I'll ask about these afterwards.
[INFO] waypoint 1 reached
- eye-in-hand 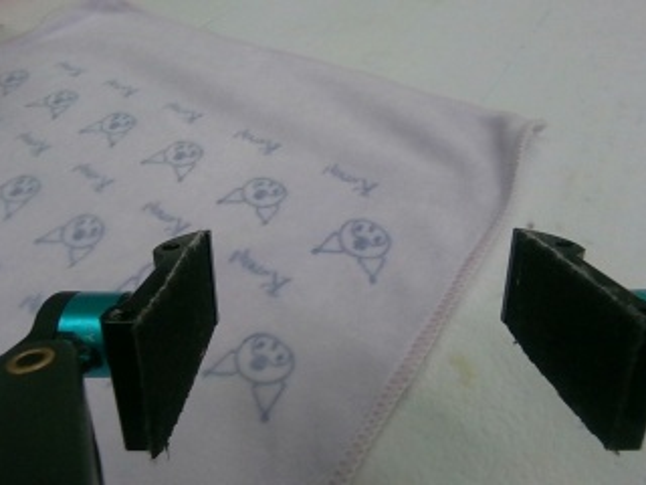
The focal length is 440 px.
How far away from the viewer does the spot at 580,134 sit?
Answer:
21.0 centimeters
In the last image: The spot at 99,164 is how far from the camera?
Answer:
22.2 centimeters
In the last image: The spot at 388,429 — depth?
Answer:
13.2 centimeters
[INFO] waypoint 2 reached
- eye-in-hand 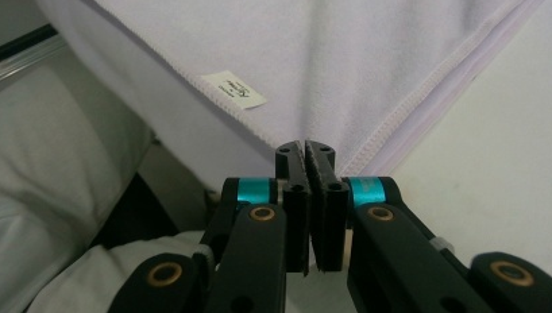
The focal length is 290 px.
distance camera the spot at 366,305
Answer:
6.8 centimeters
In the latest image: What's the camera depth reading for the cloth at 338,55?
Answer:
16.4 centimeters
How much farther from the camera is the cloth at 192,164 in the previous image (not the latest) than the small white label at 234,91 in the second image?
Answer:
6.4 centimeters
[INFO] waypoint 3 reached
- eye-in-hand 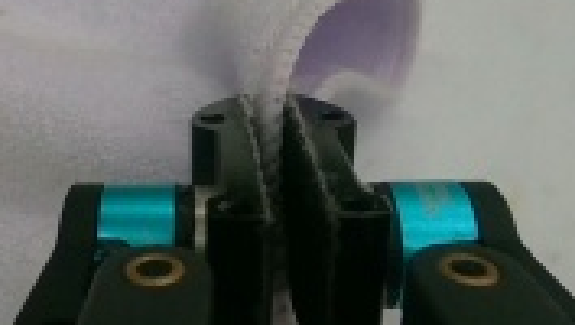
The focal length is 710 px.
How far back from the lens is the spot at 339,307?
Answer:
8.0 centimeters
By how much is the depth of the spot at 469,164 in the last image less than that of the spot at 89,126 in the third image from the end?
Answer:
8.7 centimeters
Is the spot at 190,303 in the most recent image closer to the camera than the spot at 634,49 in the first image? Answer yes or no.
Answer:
Yes
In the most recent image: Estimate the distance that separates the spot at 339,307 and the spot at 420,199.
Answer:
1.6 centimeters
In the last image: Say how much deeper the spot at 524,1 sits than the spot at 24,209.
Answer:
5.1 centimeters
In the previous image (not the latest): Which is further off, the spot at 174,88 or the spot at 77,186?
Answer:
The spot at 77,186
